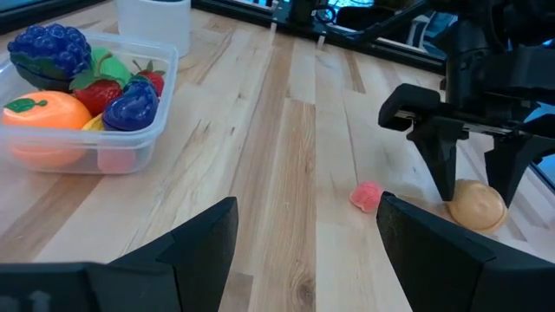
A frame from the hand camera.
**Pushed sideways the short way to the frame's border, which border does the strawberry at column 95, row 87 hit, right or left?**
left

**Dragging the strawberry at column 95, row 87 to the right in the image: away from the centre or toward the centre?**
toward the centre

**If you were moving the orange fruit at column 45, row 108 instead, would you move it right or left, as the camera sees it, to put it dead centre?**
right

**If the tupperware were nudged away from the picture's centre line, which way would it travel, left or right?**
left

